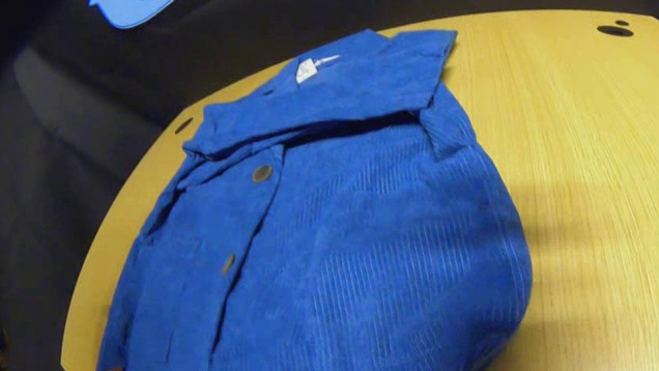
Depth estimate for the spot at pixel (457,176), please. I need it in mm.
202 mm
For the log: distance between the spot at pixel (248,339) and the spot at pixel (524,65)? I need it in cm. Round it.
39 cm
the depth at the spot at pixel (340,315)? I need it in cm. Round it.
17 cm
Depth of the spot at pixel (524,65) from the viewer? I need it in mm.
307 mm
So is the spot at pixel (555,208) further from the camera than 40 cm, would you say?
no
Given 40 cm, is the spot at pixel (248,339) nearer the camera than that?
yes
